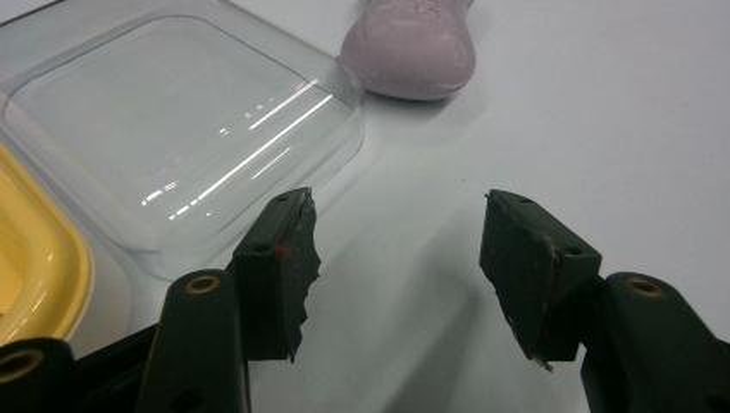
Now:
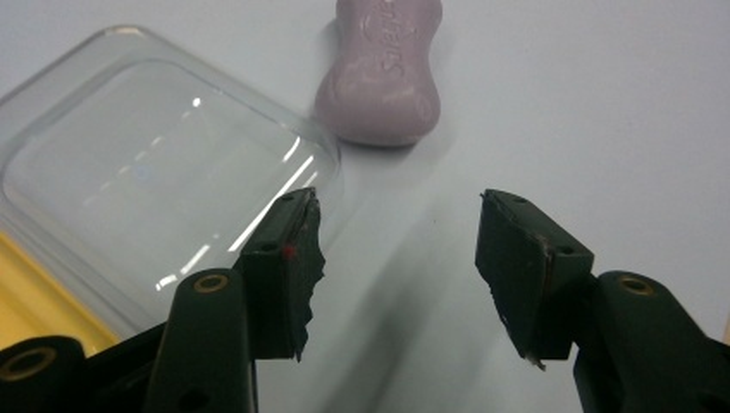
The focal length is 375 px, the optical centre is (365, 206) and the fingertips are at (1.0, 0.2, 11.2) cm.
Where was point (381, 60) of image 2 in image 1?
[415, 4]
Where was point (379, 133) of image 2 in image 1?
[408, 81]
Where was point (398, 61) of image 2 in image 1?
[433, 6]
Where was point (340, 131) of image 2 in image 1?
[366, 76]
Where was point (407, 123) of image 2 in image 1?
[439, 71]
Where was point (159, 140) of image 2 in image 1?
[172, 82]
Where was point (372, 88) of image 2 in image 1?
[405, 30]
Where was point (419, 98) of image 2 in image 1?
[454, 43]
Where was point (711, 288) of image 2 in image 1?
out of view
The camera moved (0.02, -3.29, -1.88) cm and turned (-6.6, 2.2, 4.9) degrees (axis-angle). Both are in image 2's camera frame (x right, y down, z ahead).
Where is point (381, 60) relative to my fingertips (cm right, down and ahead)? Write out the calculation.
Match in image 1: (415, 4)
Lens distortion: small
Without the rotation = (415, 4) rotated by (6.6, -2.2, -4.9) degrees = (383, -58)
Disparity in y = -58 - 60 = -118 px
Pixels from centre = -58 - 206 = -264 px
Depth = (focal length * move down - pixels from centre * move ahead) / disparity = (375 * (-3.29) - (-264) * (-1.88)) / (-118) = (-1233.75 - 496.32) / (-118) = -1730.07 / (-118) = 14.7 cm
Right of the camera = (x - centre x) * depth / focal length = (381 - 365) * 14.7 / 375 = 0.6 cm
Down from the camera = (y - centre y) * depth / focal length = (60 - 206) * 14.7 / 375 = -5.7 cm
Offset = (right, down, depth) - fingertips = (0.6, -5.7, 14.7) - (1.0, 0.2, 11.2) = (-0.4, -5.9, 3.5) cm
Between the fingers? no
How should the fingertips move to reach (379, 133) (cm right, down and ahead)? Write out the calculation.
Match in image 1: (408, 81)
Lens distortion: small
Without the rotation = (408, 81) rotated by (6.6, -2.2, -4.9) degrees = (382, 29)
Disparity in y = 29 - 133 = -104 px
Pixels from centre = 29 - 206 = -177 px
Depth = (focal length * move down - pixels from centre * move ahead) / disparity = (375 * (-3.29) - (-177) * (-1.88)) / (-104) = (-1233.75 - 332.76) / (-104) = -1566.51 / (-104) = 15.1 cm
Right of the camera = (x - centre x) * depth / focal length = (379 - 365) * 15.1 / 375 = 0.6 cm
Down from the camera = (y - centre y) * depth / focal length = (133 - 206) * 15.1 / 375 = -2.9 cm
Offset = (right, down, depth) - fingertips = (0.6, -2.9, 15.1) - (1.0, 0.2, 11.2) = (-0.4, -3.1, 3.9) cm
Between the fingers? no
